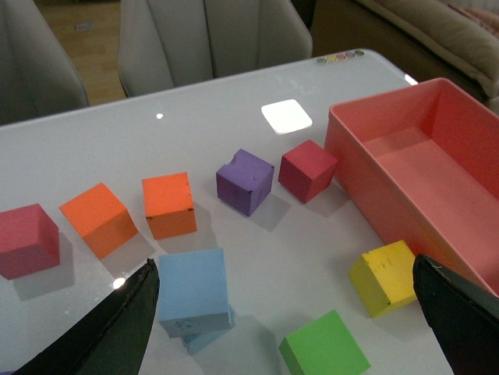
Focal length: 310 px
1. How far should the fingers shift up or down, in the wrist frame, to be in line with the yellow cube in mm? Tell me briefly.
Looks like 185 mm down.
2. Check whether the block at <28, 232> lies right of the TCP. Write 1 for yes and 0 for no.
0
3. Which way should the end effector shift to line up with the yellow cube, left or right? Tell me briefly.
Right, that's it.
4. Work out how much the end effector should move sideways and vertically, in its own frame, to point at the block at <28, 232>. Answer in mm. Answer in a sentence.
The gripper should go 264 mm left and 149 mm down.
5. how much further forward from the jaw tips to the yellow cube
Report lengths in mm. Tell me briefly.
178 mm forward.
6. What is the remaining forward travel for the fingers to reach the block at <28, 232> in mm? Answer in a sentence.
That'd be 208 mm.
